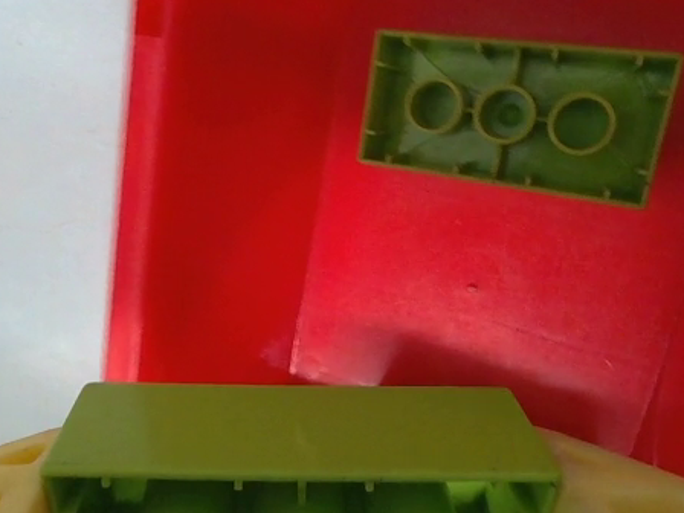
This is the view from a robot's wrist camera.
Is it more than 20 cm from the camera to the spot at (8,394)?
Yes
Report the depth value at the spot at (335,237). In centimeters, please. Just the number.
17.8
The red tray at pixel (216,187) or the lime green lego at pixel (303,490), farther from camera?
red tray
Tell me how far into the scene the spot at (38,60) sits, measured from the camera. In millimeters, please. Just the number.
208
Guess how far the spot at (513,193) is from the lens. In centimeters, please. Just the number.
16.0
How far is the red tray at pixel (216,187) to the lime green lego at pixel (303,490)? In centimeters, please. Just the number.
7.1
